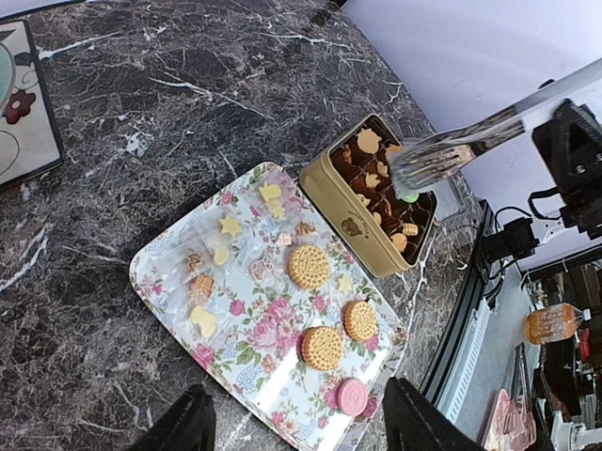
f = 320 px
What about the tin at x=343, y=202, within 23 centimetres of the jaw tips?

No

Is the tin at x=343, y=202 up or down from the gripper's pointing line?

Down

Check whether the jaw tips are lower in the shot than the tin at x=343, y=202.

Yes

